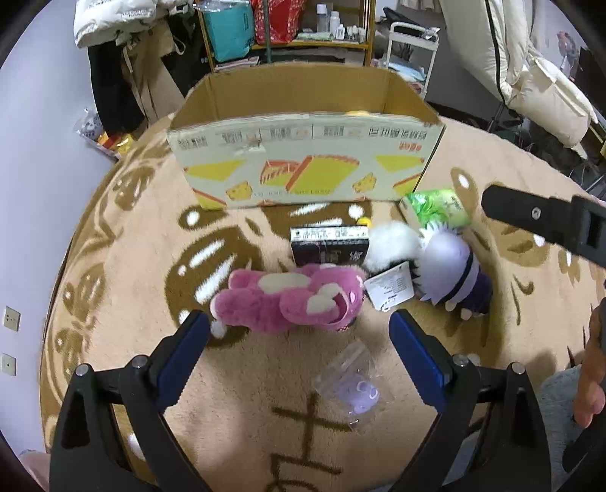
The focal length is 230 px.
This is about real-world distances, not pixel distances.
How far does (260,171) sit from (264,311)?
0.123 meters

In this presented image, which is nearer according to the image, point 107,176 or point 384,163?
point 384,163

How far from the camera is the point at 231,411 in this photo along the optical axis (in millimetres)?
164

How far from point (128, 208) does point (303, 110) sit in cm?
29.4

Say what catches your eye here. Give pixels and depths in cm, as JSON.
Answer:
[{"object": "dark flat box", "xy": [329, 248], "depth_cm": 18.9}, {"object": "open cardboard box", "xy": [303, 166], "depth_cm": 20.2}, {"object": "pink plush bear", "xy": [287, 298], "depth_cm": 15.7}, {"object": "small purple toy", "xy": [356, 390], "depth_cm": 16.2}]

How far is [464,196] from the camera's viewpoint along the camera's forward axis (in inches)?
10.26

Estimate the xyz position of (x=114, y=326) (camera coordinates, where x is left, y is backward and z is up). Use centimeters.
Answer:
(21.2, -19.3, -9.1)

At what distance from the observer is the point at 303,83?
245 millimetres

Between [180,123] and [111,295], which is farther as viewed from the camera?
[111,295]

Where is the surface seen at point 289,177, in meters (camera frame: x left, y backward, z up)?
(0.010, -0.213, 0.065)

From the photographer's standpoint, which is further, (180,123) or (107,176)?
(107,176)

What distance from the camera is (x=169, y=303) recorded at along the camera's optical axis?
0.676ft

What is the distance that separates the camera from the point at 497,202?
0.089m

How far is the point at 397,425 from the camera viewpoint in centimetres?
15.1

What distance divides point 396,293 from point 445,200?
0.127m

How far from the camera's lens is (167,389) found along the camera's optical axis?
0.200ft

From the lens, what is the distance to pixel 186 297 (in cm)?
20.9

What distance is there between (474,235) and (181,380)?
318mm
